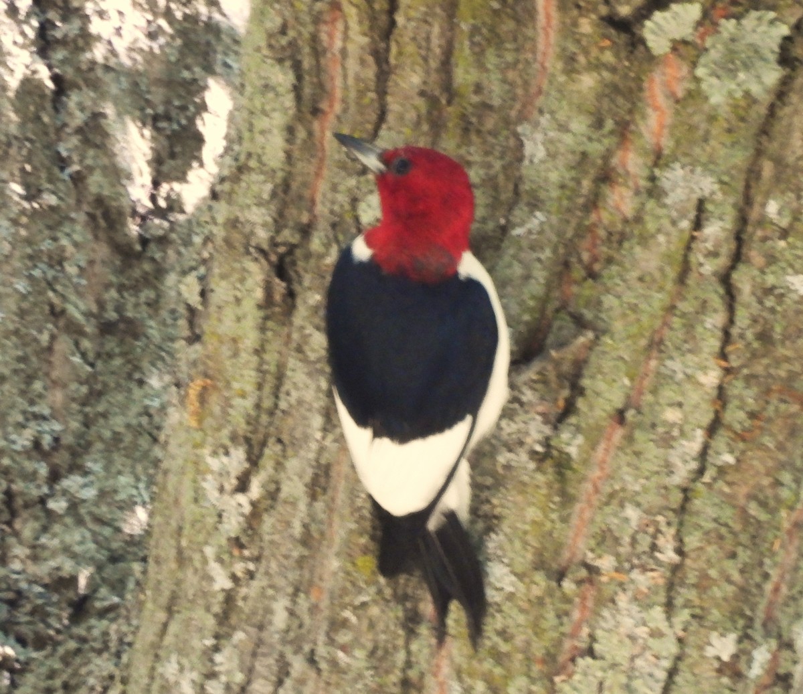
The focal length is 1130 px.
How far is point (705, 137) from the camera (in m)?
0.398
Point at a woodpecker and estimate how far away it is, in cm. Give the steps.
Position in the image: (418, 366)
Edges: (406, 149), (438, 639)
Apparent span = √((438 - 406)² + (639 - 149)²) = 491 px
Actual span ≈ 18.8 cm
Depth = focal length × actual span / apparent span = 1130 × 18.8 / 491 = 43.3 cm
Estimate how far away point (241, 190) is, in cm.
44.2
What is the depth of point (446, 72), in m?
0.423
